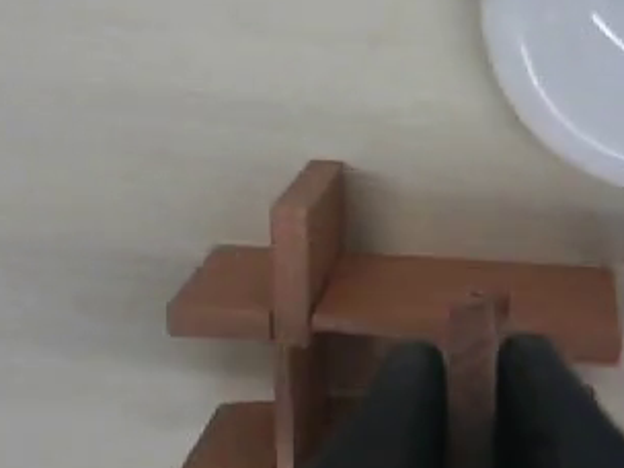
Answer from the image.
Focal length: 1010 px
Input: Pixel [352, 261] or pixel [3, 450]: which one is nearer the camera? Reply in plain English.
Output: Pixel [352, 261] is closer to the camera.
Input: Tell me the distance between the camera and pixel [586, 56]. Reply in plain English.
Output: Its depth is about 15.9 cm.
Input: Now find how far pixel [167, 374] is from pixel [124, 122]. Reply in plain English.
Output: Looks like 5.1 cm.
Input: How much distance separates the camera from pixel [124, 122]? Reply in plain English.
Output: It's about 18.5 cm away.
Input: Check whether the distance from the camera to pixel [372, 251] exceeds 10 cm. (yes/no)
Output: Yes.
Input: Depth to pixel [167, 374], please. Reply in plain English.
Output: That's 20.4 cm.
Input: Along the viewing direction, how far away is pixel [198, 427]? Reply in plain English.
Output: Estimated at 20.8 cm.
Input: Taking depth into account, what's the distance between pixel [352, 261] and pixel [198, 427]? Reply in plain English.
Output: I'd say 5.1 cm.
